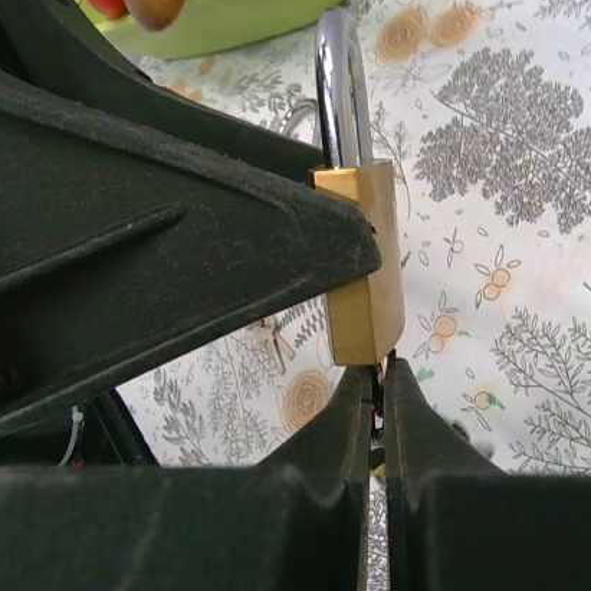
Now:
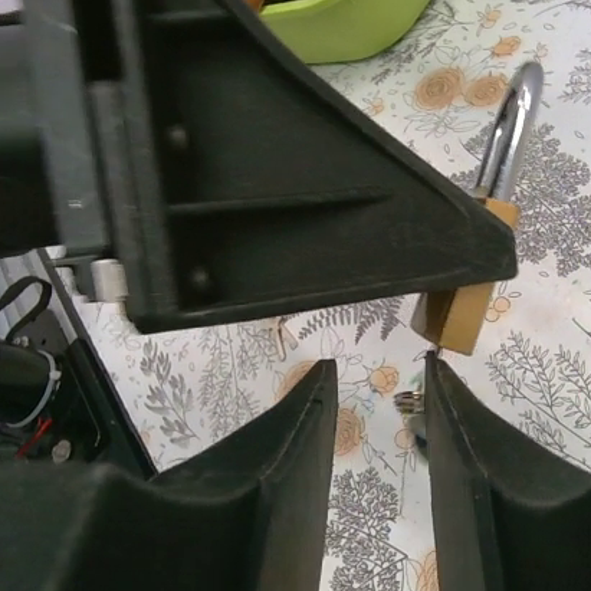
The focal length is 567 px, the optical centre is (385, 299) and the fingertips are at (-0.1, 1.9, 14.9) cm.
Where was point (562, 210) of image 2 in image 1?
[556, 152]
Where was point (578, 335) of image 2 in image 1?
out of view
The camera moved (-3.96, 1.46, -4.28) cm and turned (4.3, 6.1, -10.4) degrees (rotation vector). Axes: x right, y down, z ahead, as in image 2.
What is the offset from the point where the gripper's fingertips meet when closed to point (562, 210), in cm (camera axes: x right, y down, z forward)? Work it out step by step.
Match in image 1: (556, 152)
Lens distortion: small
Without the rotation = (556, 152) rotated by (-4.3, -6.1, 10.4) degrees = (509, 226)
Disparity in x = 509 - 562 = -53 px
Pixels from centre = 509 - 385 = 124 px
Depth = (focal length × move right - pixels from centre × move ahead) / disparity = (567 × (-3.96) - 124 × (-4.28)) / (-53) = (-2245.32 - (-530.72)) / (-53) = -1714.6 / (-53) = 32.4 cm
Right of the camera = (x - centre x) × depth / focal length = (562 - 385) × 32.4 / 567 = 10.1 cm
Down from the camera = (y - centre y) × depth / focal length = (210 - 299) × 32.4 / 567 = -5.1 cm
From the fingertips = (right, down, depth) - fingertips = (10.1, -5.1, 32.4) - (-0.1, 1.9, 14.9) = (10.2, -7.0, 17.5) cm
Between the fingers? no
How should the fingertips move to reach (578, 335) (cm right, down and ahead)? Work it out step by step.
Match in image 1: out of view, so can't triangulate
Depth ≈ 28.9 cm
Right of the camera = (x - centre x) × depth / focal length = (578 - 385) × 28.9 / 567 = 9.8 cm
Down from the camera = (y - centre y) × depth / focal length = (335 - 299) × 28.9 / 567 = 1.8 cm
From the fingertips = (right, down, depth) - fingertips = (9.8, 1.8, 28.9) - (-0.1, 1.9, 14.9) = (9.9, -0.1, 14.0) cm
Between the fingers? no
